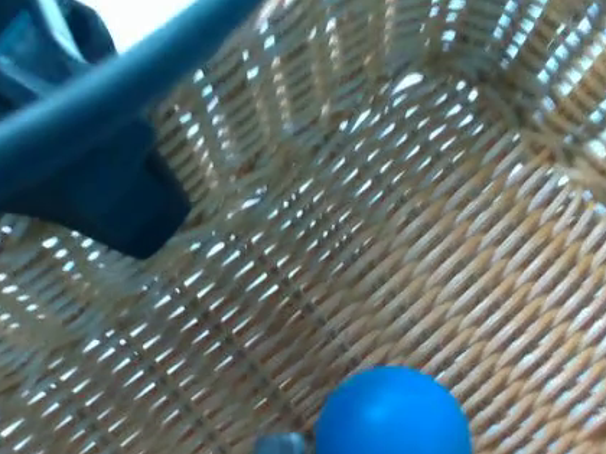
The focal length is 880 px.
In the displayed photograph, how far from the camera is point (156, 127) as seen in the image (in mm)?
241

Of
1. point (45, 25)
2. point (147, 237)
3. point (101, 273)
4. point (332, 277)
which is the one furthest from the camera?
point (332, 277)

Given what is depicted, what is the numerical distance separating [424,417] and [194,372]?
88mm

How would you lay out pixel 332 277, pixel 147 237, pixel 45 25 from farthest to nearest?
pixel 332 277 > pixel 147 237 > pixel 45 25

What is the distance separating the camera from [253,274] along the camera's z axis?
1.030 ft

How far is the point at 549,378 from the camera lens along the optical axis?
310mm

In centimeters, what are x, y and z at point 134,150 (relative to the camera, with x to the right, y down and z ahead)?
(-4.2, -1.9, 22.0)

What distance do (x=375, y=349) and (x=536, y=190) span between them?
0.088m

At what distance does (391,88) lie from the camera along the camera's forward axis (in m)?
0.345

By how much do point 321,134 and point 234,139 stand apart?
2.17 inches

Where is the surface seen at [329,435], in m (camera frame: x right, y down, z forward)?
(0.008, 0.061, 0.256)

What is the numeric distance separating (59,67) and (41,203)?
3.15 inches

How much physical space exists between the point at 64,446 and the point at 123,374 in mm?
31

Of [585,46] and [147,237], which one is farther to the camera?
[585,46]

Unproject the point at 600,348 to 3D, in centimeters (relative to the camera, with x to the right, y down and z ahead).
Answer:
(10.4, 4.3, 31.5)

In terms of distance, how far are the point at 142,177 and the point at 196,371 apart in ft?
0.311

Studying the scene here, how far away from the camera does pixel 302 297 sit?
12.30 inches

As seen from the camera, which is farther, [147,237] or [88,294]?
[88,294]

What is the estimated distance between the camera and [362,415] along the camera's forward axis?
0.822ft

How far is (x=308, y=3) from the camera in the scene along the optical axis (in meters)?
0.262

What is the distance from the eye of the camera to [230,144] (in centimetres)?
28.3

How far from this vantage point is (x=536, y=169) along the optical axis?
33.9 cm

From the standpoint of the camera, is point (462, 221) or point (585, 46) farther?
point (462, 221)
